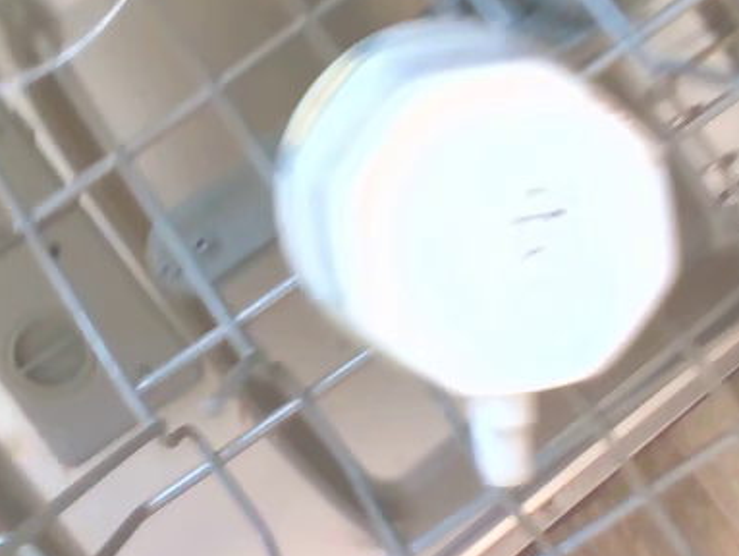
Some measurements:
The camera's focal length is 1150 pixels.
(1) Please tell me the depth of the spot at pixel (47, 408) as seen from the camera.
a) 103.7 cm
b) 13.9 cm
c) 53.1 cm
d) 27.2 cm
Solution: c
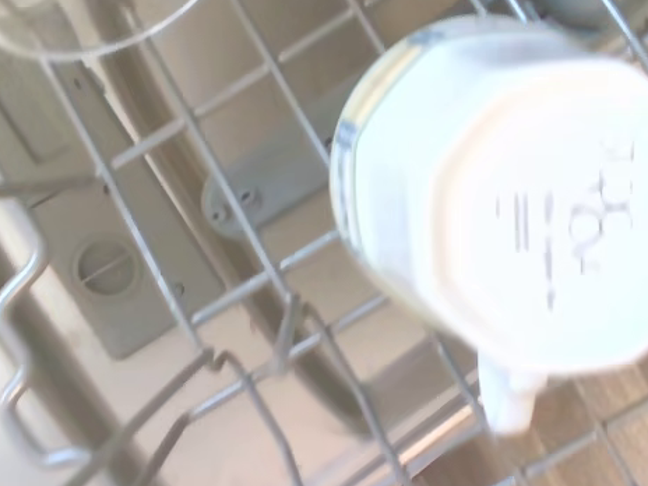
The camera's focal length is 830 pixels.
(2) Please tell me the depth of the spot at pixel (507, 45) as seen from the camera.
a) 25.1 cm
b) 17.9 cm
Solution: b
